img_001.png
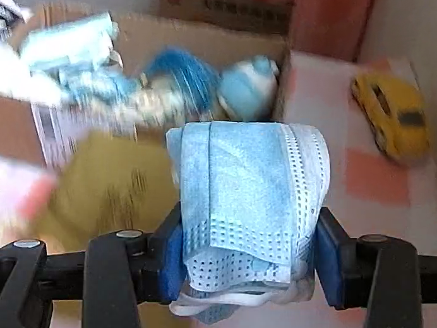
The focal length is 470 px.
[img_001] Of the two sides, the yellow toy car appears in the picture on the right.
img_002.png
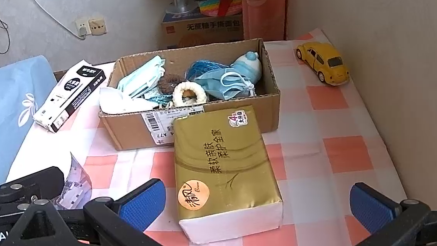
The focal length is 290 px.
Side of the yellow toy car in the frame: right.
